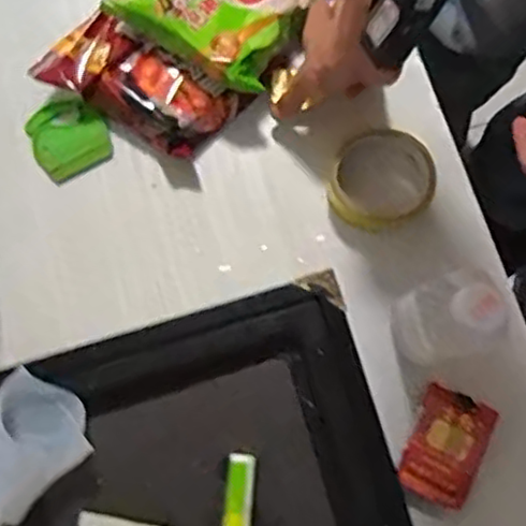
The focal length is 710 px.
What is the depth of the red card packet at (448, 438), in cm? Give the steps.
Edges: (467, 395), (427, 505)
True size ≈ 9.1 cm
Size in pixels = √((467 − 427)² + (505 − 395)²) = 117 px
Distance = focal length × true size / size in pixels = 710 × 9.1 / 117 = 55.2 cm
